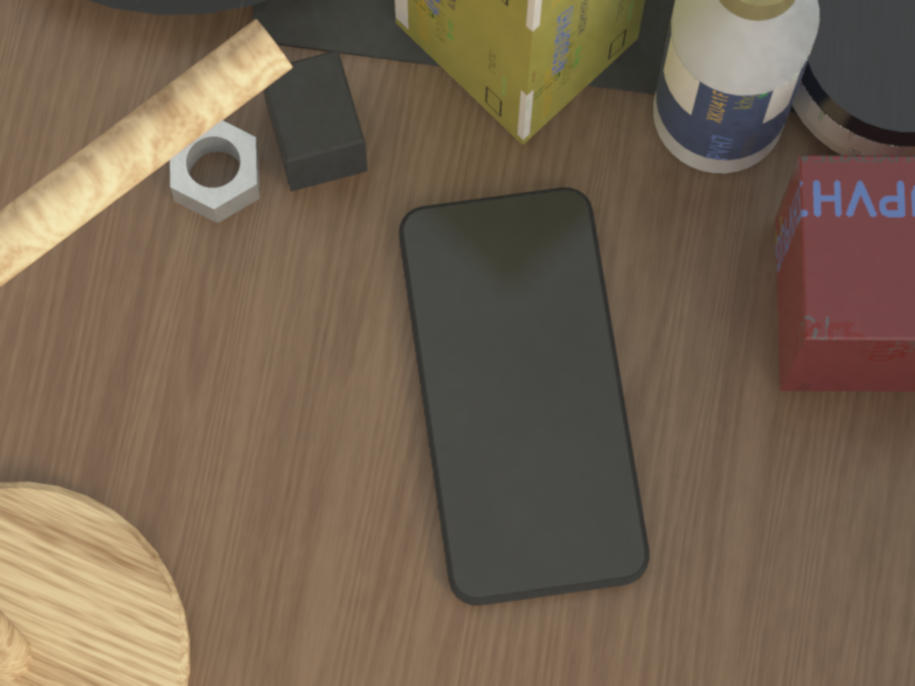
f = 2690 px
What's the distance to the nut at pixel [227, 194] from the camera position?

39.3 in

dist the nut at pixel [227, 194] to the block at pixel [316, 122]?

1.7 in

Check: the phone at pixel [522, 397] nearer than 90 in to camera?

yes

How far into the scene is the block at pixel [316, 122], counting from the camera?

38.9 in

how far between the phone at pixel [522, 397] and the surface at [911, 92]

7.2 in

Estimate how far from the lens the surface at [314, 81] is.

39.0 in

distance from the surface at [120, 551] to the surface at [875, 25]?

13.3 in

